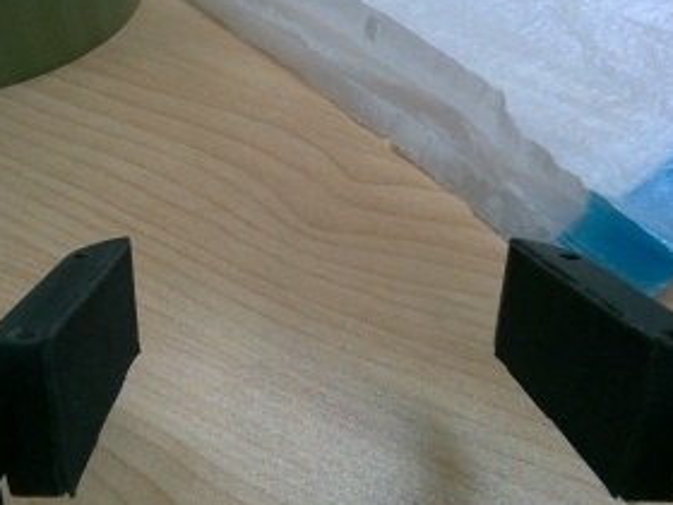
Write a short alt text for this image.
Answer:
A robot gripper's view of a wooden tabletop with a green object and a whitish, plastic-like item near the edges.
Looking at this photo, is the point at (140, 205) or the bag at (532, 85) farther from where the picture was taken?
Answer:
The bag at (532, 85)
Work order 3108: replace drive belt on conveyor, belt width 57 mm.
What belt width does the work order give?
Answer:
The work order gives a belt width of 57 mm.
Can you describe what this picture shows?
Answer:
Two black gripper fingers sit over a light wooden surface, with a green rounded object at the top left and a whitish, translucent plastic-like item with a blue part at the right.
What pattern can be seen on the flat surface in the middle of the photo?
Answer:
It has wavy, curving wood grain lines.
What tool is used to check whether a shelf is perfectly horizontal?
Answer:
A spirit level
